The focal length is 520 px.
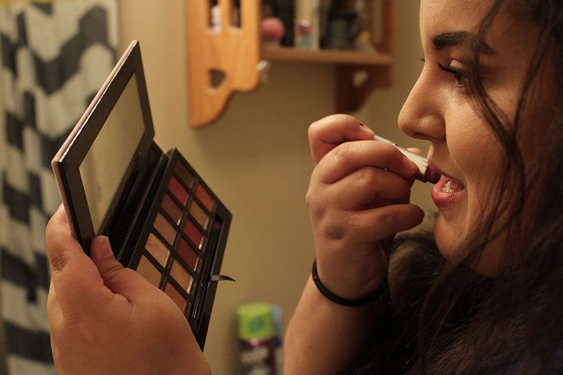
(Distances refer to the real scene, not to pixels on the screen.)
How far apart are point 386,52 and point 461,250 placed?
3.37 feet

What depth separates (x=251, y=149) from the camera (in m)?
1.20

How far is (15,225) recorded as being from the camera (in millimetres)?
843

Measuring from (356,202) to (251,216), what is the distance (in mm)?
748

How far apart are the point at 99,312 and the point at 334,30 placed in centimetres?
102

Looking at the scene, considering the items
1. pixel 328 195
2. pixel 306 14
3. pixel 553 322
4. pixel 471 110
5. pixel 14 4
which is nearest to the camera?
pixel 553 322

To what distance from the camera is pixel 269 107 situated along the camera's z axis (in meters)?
1.23

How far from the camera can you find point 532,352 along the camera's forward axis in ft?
0.96

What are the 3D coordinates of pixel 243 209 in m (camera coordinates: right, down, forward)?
(-0.09, 0.05, 1.18)

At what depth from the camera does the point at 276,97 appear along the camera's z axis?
1.25 meters

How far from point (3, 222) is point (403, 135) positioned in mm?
652

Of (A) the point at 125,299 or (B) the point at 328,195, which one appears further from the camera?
(B) the point at 328,195

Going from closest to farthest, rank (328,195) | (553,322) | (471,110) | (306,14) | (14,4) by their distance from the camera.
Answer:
1. (553,322)
2. (471,110)
3. (328,195)
4. (14,4)
5. (306,14)

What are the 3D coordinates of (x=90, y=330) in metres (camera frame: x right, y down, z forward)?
(-0.12, 0.09, 0.32)

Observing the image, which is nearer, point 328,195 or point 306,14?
point 328,195

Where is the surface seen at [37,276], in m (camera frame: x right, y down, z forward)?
(-0.40, 0.15, 0.86)

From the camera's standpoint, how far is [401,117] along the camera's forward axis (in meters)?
0.41

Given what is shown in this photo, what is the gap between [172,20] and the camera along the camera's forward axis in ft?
3.31

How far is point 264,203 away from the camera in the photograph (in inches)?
48.8

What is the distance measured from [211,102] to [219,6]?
0.18 m

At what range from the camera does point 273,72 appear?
1.22 m

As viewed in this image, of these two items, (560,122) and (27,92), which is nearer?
(560,122)

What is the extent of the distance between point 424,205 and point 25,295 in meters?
0.68
